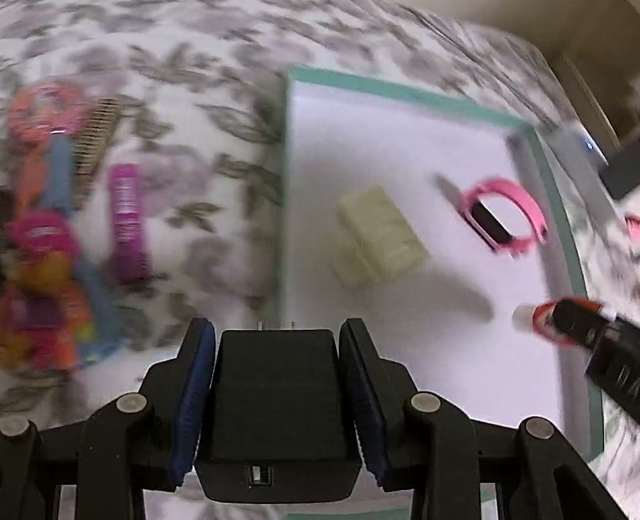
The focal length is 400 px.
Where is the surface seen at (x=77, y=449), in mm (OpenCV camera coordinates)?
(-48, 40, 63)

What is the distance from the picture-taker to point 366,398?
87mm

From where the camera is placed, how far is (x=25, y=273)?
0.482ft

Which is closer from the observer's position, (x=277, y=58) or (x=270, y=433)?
(x=270, y=433)

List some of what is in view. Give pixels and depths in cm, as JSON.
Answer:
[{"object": "black charger block", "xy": [275, 404], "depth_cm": 9.8}]

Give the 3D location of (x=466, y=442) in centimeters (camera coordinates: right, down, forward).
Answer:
(2.9, 3.6, 6.8)

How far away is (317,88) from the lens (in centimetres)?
28.8

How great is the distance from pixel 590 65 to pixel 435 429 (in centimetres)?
73.2

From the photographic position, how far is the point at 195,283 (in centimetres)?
22.0

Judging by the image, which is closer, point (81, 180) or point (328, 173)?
point (81, 180)

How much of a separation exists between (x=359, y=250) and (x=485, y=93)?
28.3 centimetres

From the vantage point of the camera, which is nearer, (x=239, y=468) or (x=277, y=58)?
(x=239, y=468)

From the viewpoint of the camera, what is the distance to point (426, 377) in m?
0.229

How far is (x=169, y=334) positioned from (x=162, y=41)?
255 millimetres

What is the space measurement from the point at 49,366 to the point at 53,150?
0.125m

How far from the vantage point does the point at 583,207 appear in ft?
1.120

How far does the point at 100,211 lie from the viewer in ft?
0.726

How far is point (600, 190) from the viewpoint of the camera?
0.326 m
